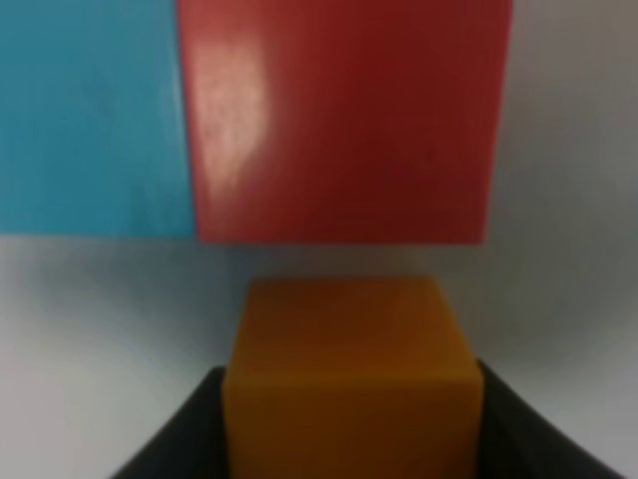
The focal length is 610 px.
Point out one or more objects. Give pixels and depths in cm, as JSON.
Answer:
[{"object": "blue cube", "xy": [91, 111], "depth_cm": 8.1}, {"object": "orange cube", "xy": [351, 374], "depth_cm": 9.5}, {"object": "red cube", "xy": [344, 120], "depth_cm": 7.9}]

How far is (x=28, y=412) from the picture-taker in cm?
14.6

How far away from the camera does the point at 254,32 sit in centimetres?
7.6

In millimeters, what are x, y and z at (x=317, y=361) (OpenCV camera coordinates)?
(-1, 20, 99)

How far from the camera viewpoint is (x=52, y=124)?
8.2cm

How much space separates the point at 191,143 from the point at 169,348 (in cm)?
7.2

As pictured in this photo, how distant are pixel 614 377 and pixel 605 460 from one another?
0.079 feet

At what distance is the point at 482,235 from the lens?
8.4 cm

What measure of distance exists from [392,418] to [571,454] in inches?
1.03

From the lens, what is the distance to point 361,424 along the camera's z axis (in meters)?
0.096

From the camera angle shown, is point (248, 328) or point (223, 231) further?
point (248, 328)

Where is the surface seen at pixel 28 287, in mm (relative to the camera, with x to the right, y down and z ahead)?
(-64, 10, 134)

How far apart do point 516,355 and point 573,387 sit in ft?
0.052

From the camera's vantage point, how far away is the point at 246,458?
98mm

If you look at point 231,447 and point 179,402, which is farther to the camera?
point 179,402

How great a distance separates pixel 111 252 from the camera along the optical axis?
5.17 inches

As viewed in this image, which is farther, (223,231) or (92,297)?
(92,297)

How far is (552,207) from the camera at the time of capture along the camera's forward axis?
12.5 centimetres
